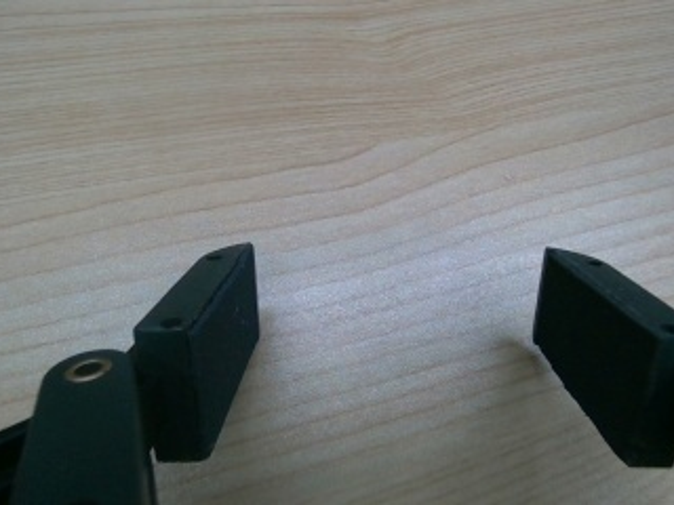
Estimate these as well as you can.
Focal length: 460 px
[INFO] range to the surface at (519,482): 0.094m
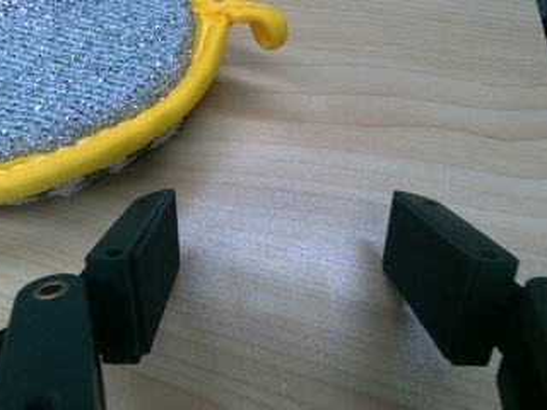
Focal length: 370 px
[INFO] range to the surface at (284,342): 0.097m
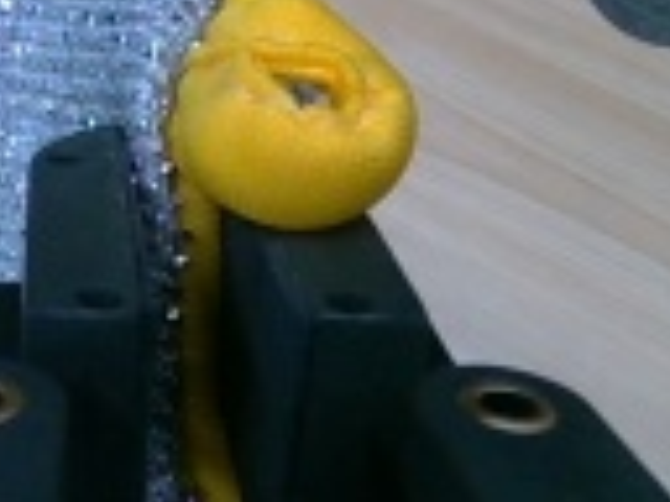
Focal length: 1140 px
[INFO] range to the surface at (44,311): 0.072m
